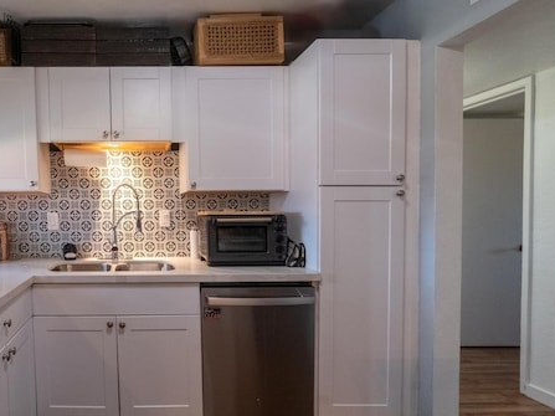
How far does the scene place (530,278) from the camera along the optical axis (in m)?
2.55

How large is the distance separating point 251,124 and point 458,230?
125cm

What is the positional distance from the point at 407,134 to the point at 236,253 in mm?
1125

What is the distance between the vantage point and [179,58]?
2.15 m

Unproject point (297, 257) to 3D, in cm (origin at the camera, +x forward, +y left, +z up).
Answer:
(203, -11, -29)

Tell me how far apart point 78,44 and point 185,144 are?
2.84 feet

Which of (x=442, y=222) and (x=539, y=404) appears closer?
(x=442, y=222)

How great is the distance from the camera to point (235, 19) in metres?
2.04

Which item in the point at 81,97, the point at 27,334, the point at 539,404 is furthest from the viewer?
the point at 539,404

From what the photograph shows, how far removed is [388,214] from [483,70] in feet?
4.31

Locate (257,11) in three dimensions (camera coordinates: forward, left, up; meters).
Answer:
(2.08, 0.13, 1.17)

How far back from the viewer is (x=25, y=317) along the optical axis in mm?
1644

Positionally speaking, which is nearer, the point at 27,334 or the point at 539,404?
the point at 27,334

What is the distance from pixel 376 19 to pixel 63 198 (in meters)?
2.37

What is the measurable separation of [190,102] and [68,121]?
737 mm

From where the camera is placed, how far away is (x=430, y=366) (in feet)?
6.09

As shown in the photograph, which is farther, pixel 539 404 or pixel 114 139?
pixel 539 404

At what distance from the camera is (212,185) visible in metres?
2.09

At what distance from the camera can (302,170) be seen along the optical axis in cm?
201

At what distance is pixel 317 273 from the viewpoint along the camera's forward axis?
185 centimetres

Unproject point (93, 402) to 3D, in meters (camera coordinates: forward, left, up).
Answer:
(1.79, 0.99, -1.05)

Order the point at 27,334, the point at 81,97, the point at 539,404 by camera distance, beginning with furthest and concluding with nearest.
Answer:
the point at 539,404 → the point at 81,97 → the point at 27,334

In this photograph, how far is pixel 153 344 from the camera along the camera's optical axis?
182 centimetres
